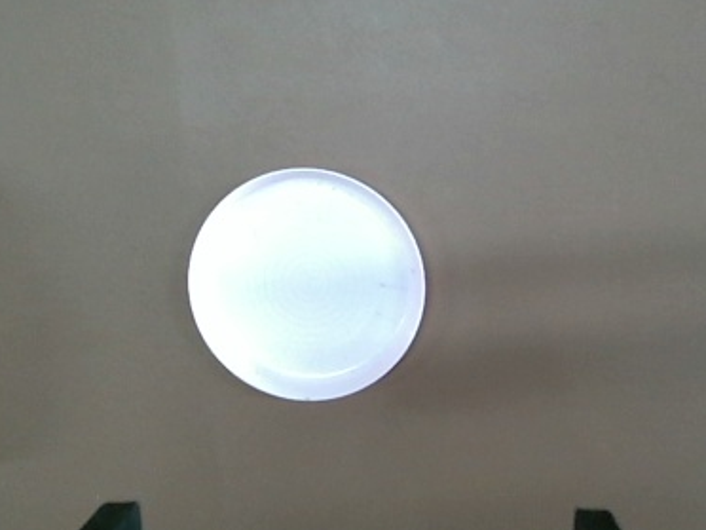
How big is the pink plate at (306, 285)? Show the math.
True size ≈ 18.6 cm
Edge pixels: (188, 284), (426, 284)
Apparent size = 426 - 188 = 238 px
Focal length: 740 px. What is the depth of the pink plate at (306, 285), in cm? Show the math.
Distance from the camera = focal length * true size / apparent size = 740 * 18.6 / 238 = 57.8 cm
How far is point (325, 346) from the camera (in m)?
0.592
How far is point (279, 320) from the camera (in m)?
0.589
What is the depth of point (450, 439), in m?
0.607
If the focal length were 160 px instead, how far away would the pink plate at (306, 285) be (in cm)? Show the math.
Distance from the camera = focal length * true size / apparent size = 160 * 18.6 / 238 = 12.5 cm
